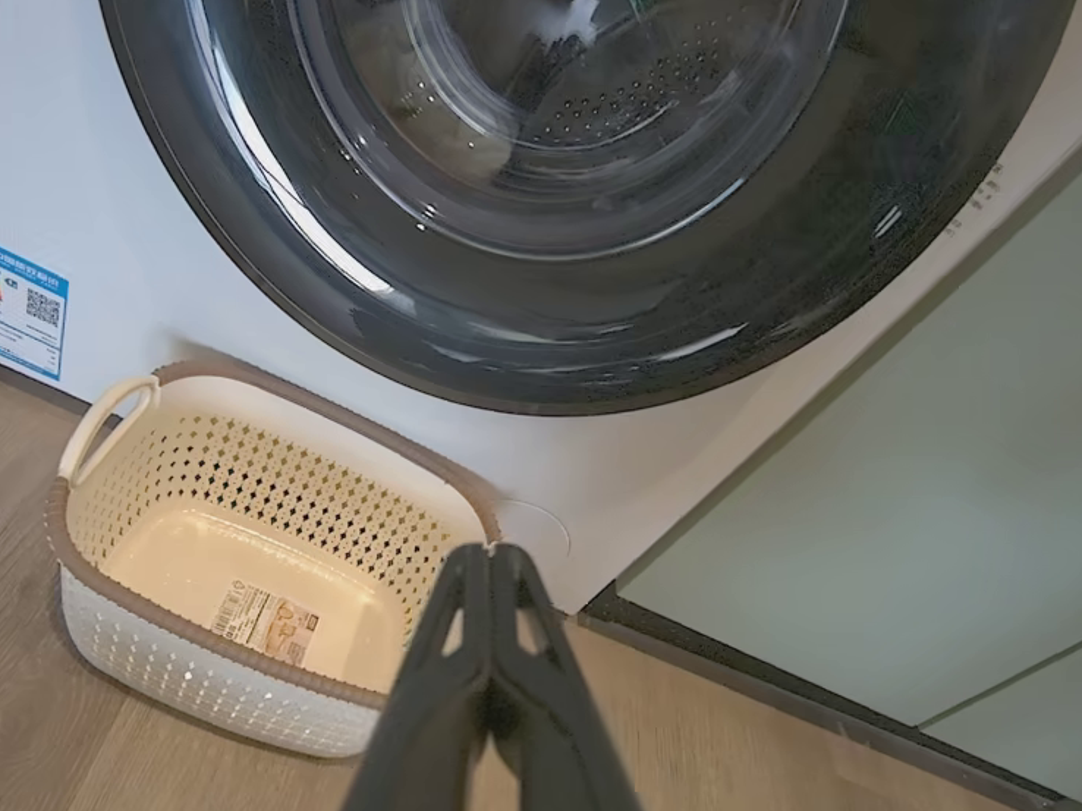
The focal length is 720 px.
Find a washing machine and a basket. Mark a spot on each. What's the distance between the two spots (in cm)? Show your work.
Washing machine: pixel (549, 191), depth ≈ 45.4 cm
Basket: pixel (255, 521), depth ≈ 64.0 cm
Difference across the image ≈ 33.5 cm
Depth difference = 64.0 - 45.4 = 18.6 cm
Distance = sqrt(difference across the image^2 + depth difference^2) = sqrt(33.5^2 + 18.6^2) = 38.3 cm
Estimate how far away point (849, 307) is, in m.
0.413
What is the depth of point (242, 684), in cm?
42.0
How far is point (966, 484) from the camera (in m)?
0.552
